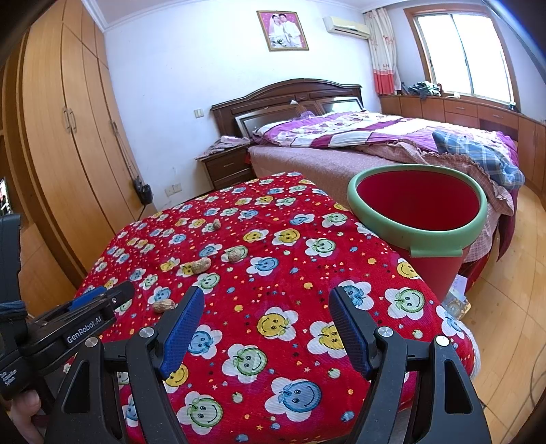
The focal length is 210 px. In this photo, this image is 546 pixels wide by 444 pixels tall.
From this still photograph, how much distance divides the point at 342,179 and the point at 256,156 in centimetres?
101.6

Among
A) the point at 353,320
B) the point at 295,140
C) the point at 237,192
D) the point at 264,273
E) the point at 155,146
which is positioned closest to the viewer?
the point at 353,320

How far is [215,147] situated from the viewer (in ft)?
5.961

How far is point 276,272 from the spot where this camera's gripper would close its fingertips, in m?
0.105

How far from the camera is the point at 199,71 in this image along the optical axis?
160.0 cm

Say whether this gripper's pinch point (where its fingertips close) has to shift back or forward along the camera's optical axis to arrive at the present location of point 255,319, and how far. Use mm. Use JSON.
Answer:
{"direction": "forward", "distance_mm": 58}

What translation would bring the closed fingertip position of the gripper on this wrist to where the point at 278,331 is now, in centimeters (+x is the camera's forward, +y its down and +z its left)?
(4.0, 4.9, -0.8)

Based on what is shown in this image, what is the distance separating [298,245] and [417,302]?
0.160m

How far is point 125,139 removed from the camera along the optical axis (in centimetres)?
148.2

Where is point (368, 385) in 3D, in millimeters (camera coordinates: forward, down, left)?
(106, 104, -68)

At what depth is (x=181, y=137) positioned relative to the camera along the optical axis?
1.829 m

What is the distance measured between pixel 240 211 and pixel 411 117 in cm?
321.3

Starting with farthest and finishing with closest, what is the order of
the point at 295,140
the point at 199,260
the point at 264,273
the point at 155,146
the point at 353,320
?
the point at 155,146 → the point at 295,140 → the point at 199,260 → the point at 264,273 → the point at 353,320

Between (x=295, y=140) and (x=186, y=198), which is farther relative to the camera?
(x=186, y=198)

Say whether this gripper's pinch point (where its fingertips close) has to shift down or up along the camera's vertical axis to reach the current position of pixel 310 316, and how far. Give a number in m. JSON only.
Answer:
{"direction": "down", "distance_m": 0.036}

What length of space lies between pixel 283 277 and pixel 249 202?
0.248 m

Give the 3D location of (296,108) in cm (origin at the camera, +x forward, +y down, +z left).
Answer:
(205.1, -139.3, -31.0)

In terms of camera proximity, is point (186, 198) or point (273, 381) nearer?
point (273, 381)

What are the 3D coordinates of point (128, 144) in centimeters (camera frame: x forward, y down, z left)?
(160.2, -87.5, 137.0)

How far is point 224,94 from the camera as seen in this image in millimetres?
1808

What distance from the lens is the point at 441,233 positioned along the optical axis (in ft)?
0.613

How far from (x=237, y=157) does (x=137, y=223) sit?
142.5cm

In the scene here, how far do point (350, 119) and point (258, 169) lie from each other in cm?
109.8

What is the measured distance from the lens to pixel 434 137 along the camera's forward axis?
0.508 meters

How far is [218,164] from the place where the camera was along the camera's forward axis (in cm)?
177.8

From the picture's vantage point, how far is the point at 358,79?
2.275 metres
